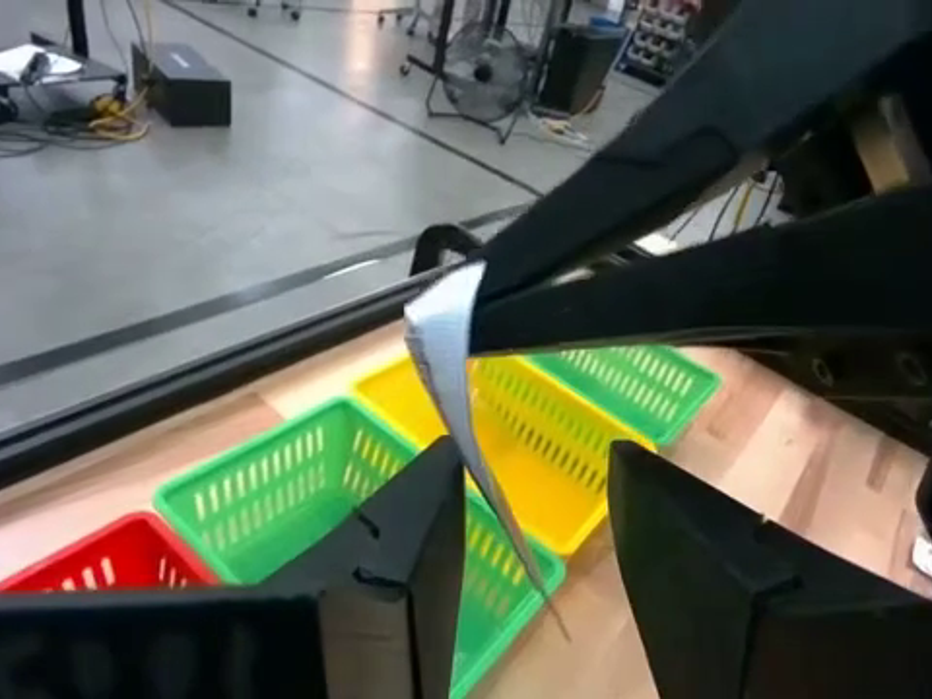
The depth of the thin white sachet is 8.5 cm.
In the gripper's frame, the thin white sachet sits relative to its pointing line, up or down, at 3.2 cm up.
To line the gripper up with the thin white sachet, it needs to move 1.7 cm to the left.
